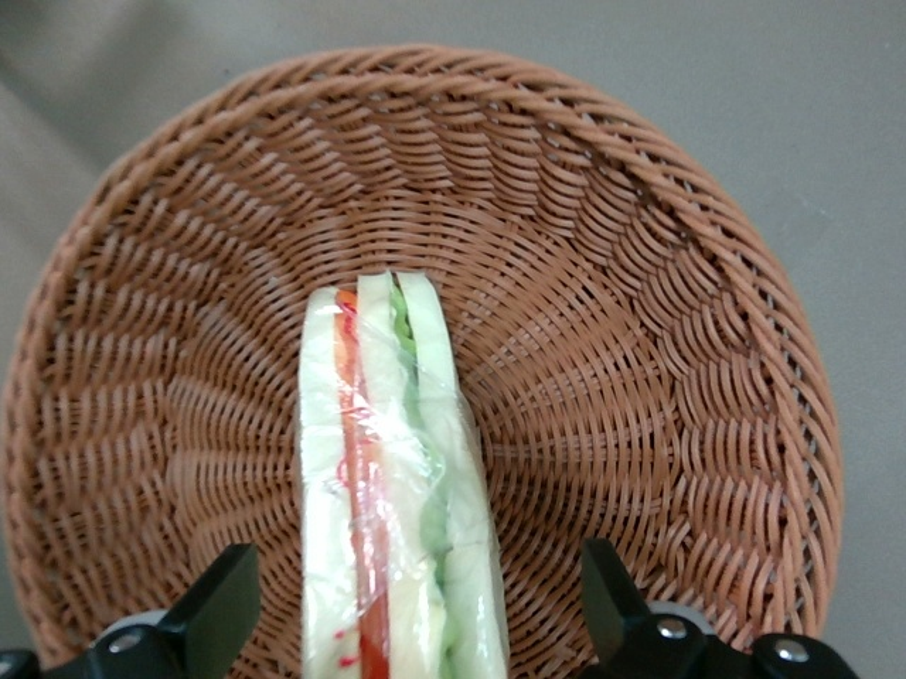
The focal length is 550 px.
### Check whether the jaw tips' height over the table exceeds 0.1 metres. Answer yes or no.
No.

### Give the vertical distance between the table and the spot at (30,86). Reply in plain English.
Relative to the table, the height of the spot at (30,86) is 0.000 metres.

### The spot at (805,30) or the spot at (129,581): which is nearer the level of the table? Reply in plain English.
The one that's lower is the spot at (805,30).

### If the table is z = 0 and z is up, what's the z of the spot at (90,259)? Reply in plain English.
Relative to the table, the height of the spot at (90,259) is 0.055 metres.

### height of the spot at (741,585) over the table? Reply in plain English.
Measured up from the table, the spot at (741,585) is at 0.046 metres.

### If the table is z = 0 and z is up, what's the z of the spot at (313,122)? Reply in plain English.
Relative to the table, the height of the spot at (313,122) is 0.049 metres.

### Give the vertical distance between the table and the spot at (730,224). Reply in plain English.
Measured up from the table, the spot at (730,224) is at 0.060 metres.

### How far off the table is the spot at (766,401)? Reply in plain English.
The spot at (766,401) is 0.052 metres above the table.

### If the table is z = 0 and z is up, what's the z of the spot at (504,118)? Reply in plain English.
Measured up from the table, the spot at (504,118) is at 0.053 metres.

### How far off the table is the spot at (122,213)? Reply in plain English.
Relative to the table, the height of the spot at (122,213) is 0.055 metres.

